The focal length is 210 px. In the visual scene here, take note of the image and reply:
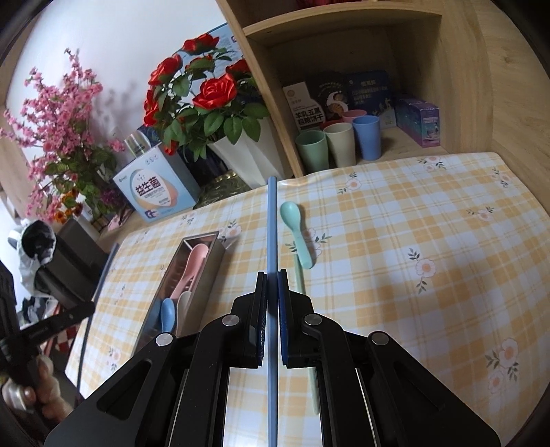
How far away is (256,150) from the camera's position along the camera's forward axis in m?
0.430

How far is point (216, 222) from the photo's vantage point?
481 millimetres

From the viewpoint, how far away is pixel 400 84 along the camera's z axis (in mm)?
502

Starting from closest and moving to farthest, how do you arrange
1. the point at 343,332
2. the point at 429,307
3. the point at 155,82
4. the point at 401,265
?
the point at 343,332
the point at 429,307
the point at 401,265
the point at 155,82

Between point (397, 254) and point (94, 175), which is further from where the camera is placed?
point (94, 175)

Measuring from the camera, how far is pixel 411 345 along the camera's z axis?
0.166 m

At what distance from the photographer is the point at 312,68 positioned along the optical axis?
1.761 feet

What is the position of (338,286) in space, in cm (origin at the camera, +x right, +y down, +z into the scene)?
(8.7, 7.6, 25.9)

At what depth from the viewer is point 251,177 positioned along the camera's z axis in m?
0.497

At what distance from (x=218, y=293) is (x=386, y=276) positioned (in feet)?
0.830

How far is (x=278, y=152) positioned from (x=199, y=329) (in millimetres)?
393

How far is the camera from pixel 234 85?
0.282 m

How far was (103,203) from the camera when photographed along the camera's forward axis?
86.7 cm

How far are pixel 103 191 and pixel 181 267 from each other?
0.907 meters

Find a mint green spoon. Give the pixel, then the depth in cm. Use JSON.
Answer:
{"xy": [297, 234], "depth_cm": 33.1}

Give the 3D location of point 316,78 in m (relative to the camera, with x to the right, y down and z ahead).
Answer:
(0.122, -0.406, 0.463)

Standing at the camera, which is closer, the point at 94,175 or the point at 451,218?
the point at 451,218

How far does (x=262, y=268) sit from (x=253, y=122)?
0.244 metres
